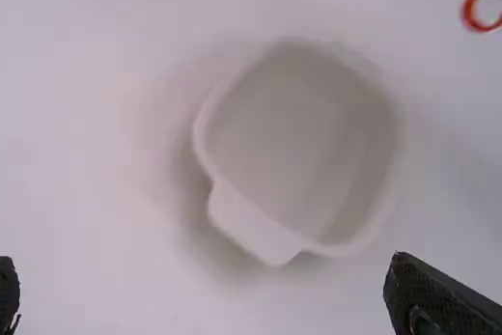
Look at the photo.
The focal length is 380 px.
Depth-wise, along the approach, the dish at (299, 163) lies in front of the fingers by 205 mm.
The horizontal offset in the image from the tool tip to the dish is 82 mm right.
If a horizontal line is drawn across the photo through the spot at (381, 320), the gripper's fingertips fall above it.
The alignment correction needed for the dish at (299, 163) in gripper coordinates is 82 mm right and 86 mm down.
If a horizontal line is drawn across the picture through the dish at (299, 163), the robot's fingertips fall below it.
